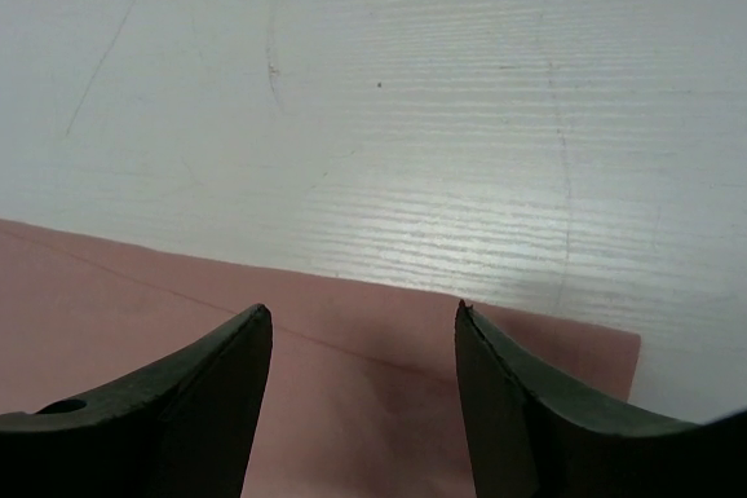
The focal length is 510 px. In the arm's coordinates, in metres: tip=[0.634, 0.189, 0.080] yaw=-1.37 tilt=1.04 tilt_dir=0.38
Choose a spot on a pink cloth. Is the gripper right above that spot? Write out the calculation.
Pink cloth: pixel (359, 472)
Spot straight below the gripper: (409, 318)
Error right in the image ≈ -0.021 m
Error up in the image ≈ -0.062 m
Image right, in the arm's axes = (cos(yaw), sin(yaw)) = (cos(-1.37), sin(-1.37)) = (0.199, -0.980)
Image up, in the arm's axes = (-sin(yaw), cos(yaw)) = (0.980, 0.199)
Move = error right × image right + error up × image up = -0.021 × (0.199, -0.980) + (-0.062) × (0.980, 0.199) = (-0.065, 0.008) m
Goal = tip + move = (0.634, 0.189) + (-0.065, 0.008) = (0.569, 0.197) m
Distance to move = √((-0.065)² + 0.008²) = 0.065 m
Lined up (within 0.02 m)? 0.065 ≥ 0.02, so no
